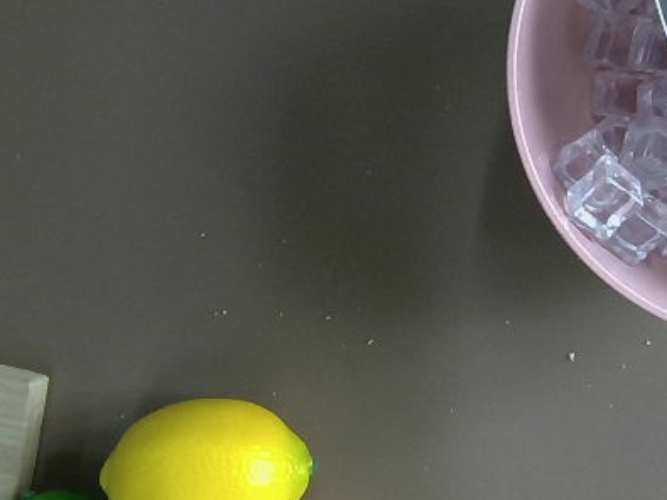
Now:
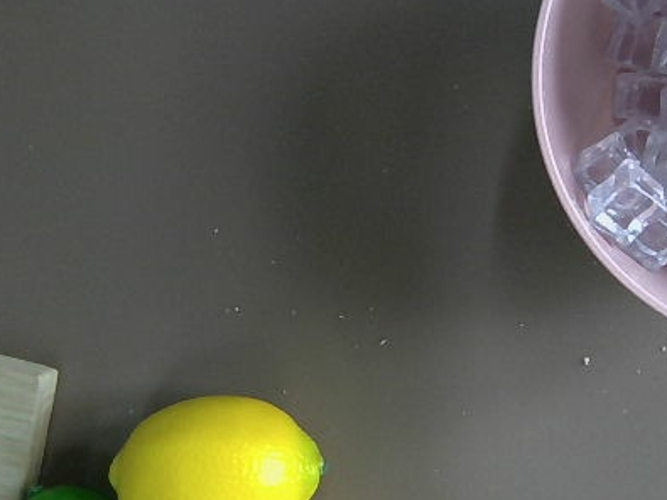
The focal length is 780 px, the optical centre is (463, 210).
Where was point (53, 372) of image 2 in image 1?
[43, 378]
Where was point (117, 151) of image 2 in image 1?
[102, 158]
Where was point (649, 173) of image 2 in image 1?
[626, 168]
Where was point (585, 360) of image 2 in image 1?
[570, 356]
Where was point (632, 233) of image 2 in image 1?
[611, 228]
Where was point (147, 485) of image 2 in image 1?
[138, 488]
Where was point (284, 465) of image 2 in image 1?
[273, 465]
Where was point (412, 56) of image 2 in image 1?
[393, 58]
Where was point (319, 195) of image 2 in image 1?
[304, 197]
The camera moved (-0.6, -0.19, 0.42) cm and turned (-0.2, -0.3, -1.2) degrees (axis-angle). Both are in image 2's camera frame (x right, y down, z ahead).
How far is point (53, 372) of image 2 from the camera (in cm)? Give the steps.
In image 1: (43, 378)
Lens distortion: small
Corrected for the turn = (43, 378) rotated by (0.2, 0.3, 1.2) degrees = (45, 366)
Parallax in x = 45 - 53 = -8 px, too small to triangulate
Depth by eye: about 38.3 cm
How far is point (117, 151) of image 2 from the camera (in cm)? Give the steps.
In image 1: (102, 158)
Lens distortion: small
Corrected for the turn = (102, 158) rotated by (0.2, 0.3, 1.2) degrees = (108, 148)
Parallax in x = 108 - 117 = -9 px, too small to triangulate
Depth by eye: about 38.2 cm
